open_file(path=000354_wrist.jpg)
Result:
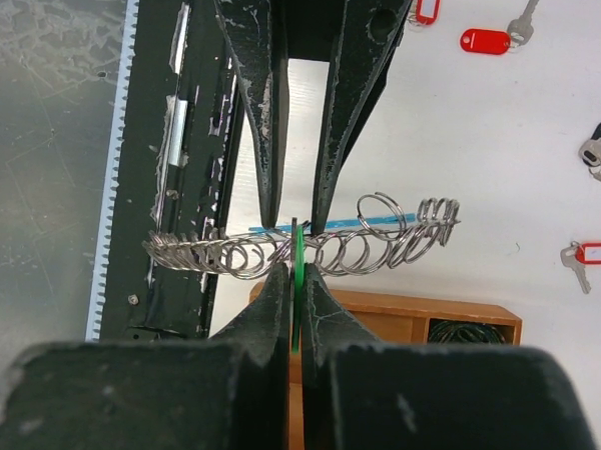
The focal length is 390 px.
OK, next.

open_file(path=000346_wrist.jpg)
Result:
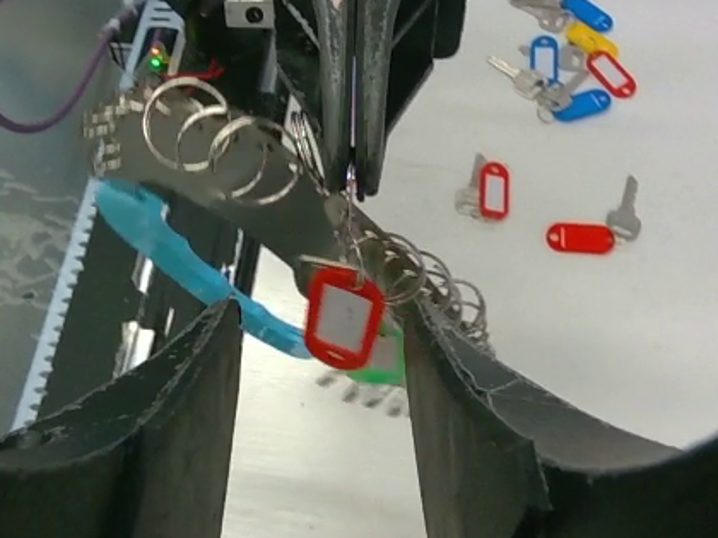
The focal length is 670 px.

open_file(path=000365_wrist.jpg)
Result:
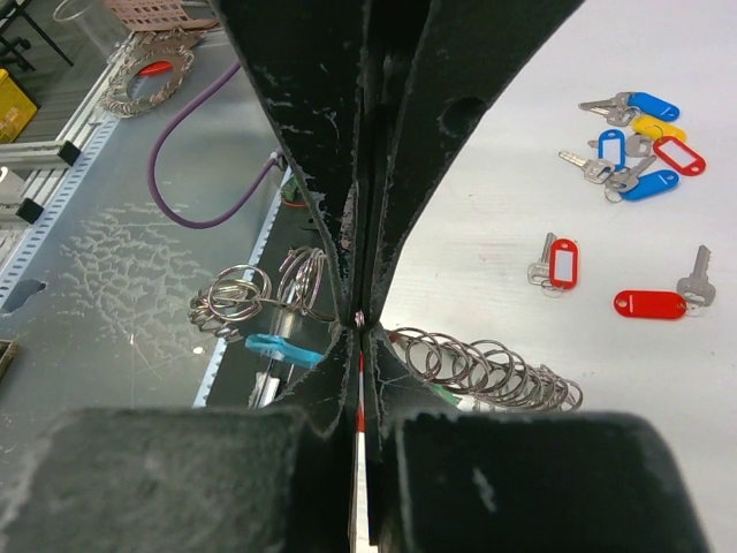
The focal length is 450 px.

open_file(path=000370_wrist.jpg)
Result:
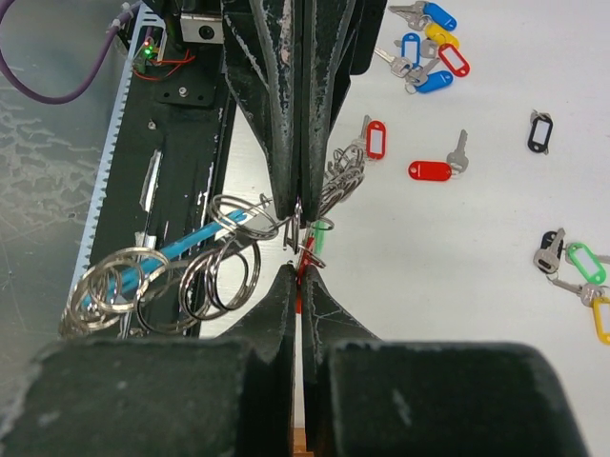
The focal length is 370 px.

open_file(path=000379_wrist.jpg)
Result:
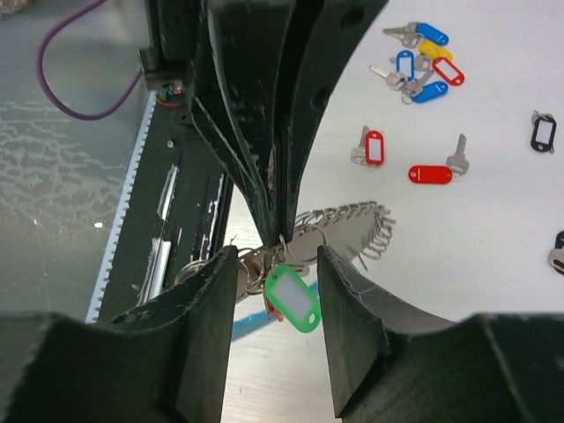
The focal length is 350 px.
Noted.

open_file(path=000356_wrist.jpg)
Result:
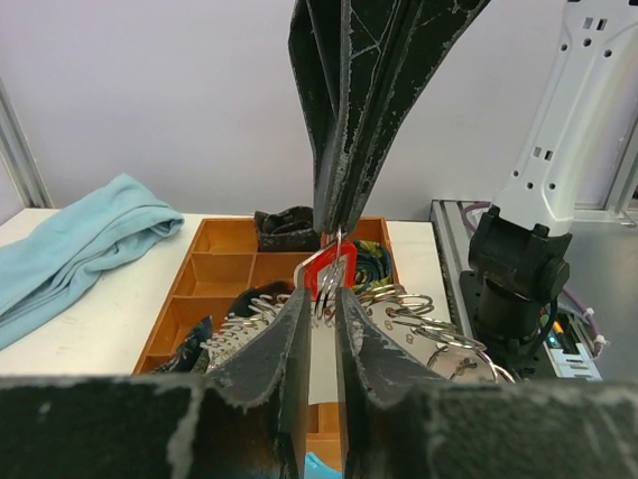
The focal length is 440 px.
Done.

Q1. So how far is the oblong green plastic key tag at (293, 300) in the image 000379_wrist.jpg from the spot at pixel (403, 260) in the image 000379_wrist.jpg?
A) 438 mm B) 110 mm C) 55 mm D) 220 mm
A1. D

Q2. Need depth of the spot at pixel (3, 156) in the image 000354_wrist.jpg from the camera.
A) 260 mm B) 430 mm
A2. B

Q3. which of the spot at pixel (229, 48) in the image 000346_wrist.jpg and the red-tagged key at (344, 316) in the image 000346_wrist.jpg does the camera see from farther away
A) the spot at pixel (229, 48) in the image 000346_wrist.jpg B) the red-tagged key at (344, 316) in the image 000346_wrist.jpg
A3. A

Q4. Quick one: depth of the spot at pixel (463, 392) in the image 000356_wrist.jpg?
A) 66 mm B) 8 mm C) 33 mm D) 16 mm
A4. C

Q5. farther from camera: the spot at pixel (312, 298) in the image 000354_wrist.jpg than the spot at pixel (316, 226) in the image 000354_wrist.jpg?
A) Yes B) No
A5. B

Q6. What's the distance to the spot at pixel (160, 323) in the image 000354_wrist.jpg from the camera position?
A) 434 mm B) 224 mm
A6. A

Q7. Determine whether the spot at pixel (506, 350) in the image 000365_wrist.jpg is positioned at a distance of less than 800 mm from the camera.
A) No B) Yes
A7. B

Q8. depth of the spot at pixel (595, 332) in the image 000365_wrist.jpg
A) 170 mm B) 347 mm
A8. B

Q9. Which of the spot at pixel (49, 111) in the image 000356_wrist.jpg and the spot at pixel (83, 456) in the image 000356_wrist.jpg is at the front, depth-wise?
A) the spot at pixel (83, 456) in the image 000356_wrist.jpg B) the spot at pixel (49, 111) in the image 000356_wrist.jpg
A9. A

